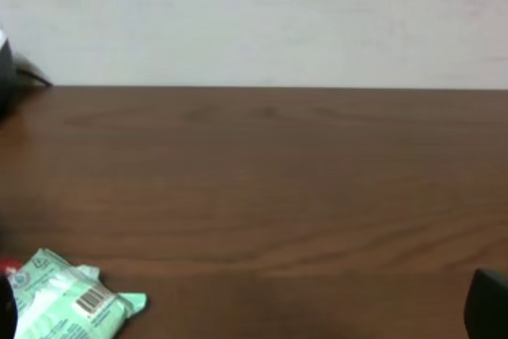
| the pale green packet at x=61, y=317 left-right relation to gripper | left |
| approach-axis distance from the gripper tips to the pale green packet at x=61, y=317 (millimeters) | 116 |
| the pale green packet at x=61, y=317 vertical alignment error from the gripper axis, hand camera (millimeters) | 118 down |
